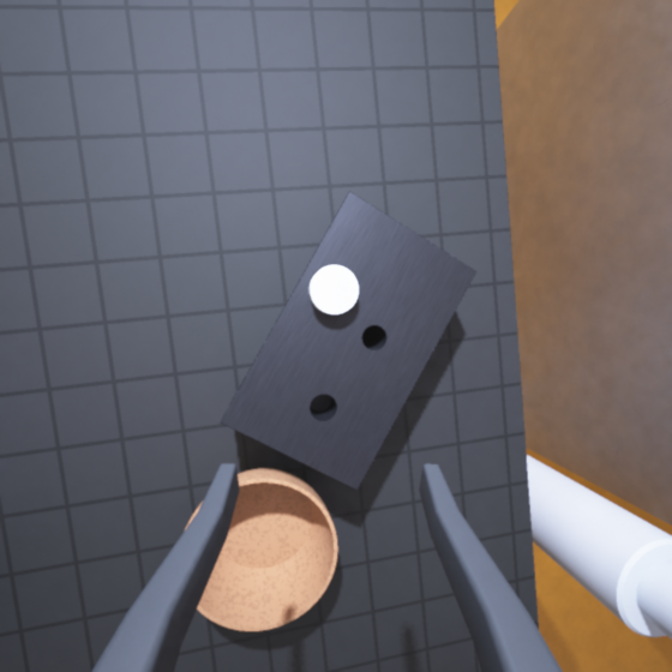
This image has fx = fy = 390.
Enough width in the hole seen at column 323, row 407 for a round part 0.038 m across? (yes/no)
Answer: no
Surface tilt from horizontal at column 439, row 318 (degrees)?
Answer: 0 deg
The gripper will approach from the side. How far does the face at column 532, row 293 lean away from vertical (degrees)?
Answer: 0 deg
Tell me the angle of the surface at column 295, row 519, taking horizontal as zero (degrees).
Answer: 0 deg
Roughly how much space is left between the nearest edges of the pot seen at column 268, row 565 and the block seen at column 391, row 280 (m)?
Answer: 0.017 m
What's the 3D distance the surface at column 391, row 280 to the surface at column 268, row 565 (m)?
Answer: 0.239 m
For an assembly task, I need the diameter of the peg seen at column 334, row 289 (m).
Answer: 0.029 m
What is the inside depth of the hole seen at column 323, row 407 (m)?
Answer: 0.026 m
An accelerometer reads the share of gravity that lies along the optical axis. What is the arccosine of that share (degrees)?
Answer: 9 deg
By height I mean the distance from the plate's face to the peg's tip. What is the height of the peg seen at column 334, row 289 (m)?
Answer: 0.012 m
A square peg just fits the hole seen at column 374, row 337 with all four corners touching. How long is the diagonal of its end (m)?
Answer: 0.017 m
